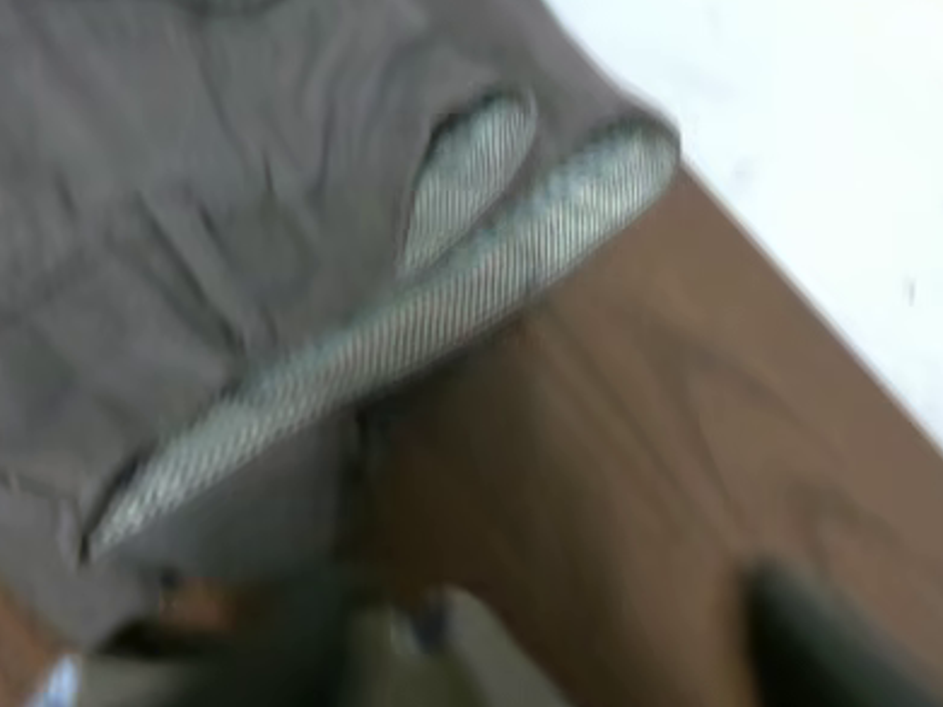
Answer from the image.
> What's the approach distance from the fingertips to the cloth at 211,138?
0.134 m.
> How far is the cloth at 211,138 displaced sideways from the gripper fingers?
0.089 m left.
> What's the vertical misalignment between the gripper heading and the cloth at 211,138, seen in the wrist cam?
0.024 m up.
